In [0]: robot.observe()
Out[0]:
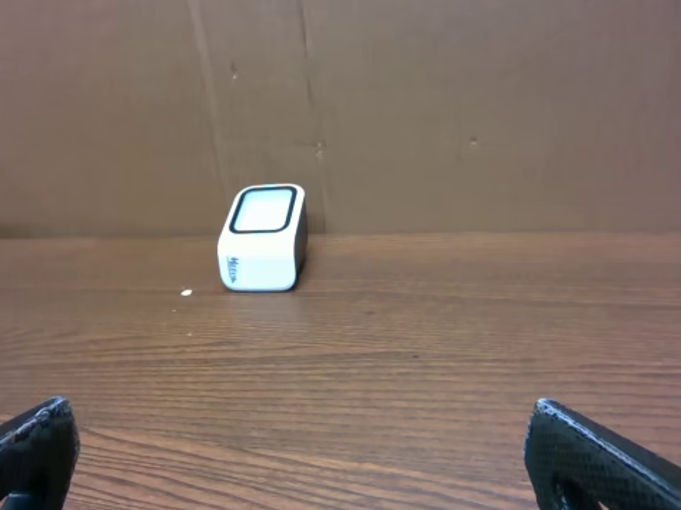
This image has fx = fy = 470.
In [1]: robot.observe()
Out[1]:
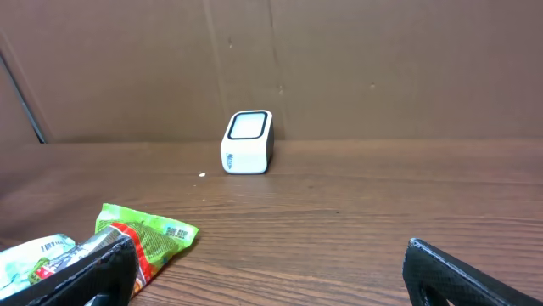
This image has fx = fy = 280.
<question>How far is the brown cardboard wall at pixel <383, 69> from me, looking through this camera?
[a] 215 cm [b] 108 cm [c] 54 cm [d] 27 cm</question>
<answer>[c] 54 cm</answer>
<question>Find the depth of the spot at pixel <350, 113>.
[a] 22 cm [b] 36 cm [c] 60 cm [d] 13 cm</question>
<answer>[c] 60 cm</answer>
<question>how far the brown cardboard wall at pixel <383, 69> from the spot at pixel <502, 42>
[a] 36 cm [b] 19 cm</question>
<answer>[b] 19 cm</answer>
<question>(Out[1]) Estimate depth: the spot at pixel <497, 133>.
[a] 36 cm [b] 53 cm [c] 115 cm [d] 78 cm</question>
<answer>[b] 53 cm</answer>
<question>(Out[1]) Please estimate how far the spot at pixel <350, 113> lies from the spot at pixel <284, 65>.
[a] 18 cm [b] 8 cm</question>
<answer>[a] 18 cm</answer>
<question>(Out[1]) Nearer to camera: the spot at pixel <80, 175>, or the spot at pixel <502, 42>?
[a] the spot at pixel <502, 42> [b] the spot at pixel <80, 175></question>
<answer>[a] the spot at pixel <502, 42></answer>
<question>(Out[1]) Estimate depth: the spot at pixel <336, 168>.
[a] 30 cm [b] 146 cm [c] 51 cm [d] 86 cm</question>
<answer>[c] 51 cm</answer>
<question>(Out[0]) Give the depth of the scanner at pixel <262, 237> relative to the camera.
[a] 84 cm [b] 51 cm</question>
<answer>[b] 51 cm</answer>
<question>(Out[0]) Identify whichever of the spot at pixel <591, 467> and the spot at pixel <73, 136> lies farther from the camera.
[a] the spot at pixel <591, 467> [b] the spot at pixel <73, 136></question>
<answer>[b] the spot at pixel <73, 136></answer>
